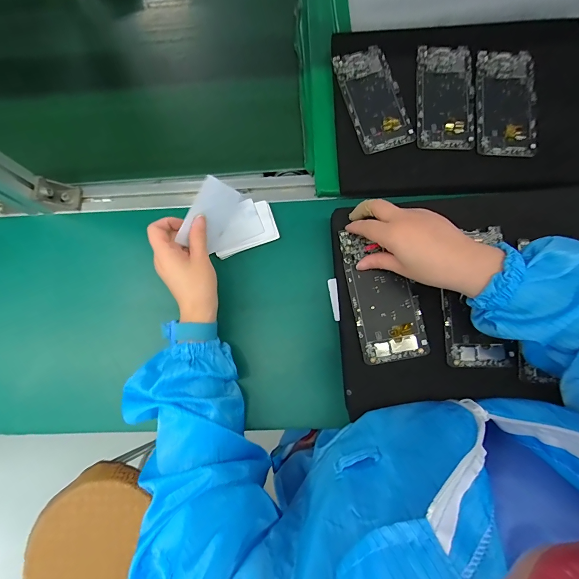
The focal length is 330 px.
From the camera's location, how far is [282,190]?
0.473 metres

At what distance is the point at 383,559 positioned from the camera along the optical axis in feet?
0.581

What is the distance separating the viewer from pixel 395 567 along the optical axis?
17.1 cm

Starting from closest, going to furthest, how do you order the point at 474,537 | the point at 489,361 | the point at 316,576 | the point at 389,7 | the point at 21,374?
the point at 474,537, the point at 316,576, the point at 489,361, the point at 21,374, the point at 389,7

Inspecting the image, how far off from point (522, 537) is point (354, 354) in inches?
8.02

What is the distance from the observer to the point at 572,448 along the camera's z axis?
216mm

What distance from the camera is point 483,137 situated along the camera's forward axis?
43.0 cm

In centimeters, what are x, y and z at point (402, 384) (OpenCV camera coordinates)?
(12.3, 10.3, 35.7)

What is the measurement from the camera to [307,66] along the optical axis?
49.7 centimetres

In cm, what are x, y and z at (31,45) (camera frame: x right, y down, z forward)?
(-49.4, -46.6, 62.6)

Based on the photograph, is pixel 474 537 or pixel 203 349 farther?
pixel 203 349

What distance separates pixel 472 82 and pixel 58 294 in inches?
26.50

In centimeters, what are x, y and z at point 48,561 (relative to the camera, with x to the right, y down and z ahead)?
(-44.5, 50.1, 60.4)

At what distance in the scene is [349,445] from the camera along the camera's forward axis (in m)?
0.303

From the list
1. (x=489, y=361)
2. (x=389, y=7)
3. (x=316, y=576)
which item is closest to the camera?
(x=316, y=576)

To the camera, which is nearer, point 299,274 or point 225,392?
point 225,392

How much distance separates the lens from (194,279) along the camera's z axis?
0.365 meters

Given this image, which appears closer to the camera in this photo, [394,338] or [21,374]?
[394,338]

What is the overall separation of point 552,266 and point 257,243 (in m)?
0.317

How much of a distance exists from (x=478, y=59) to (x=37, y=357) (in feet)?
2.507

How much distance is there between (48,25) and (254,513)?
34.77 inches

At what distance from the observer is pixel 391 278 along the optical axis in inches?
14.79

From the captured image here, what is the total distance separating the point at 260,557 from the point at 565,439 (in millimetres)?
222
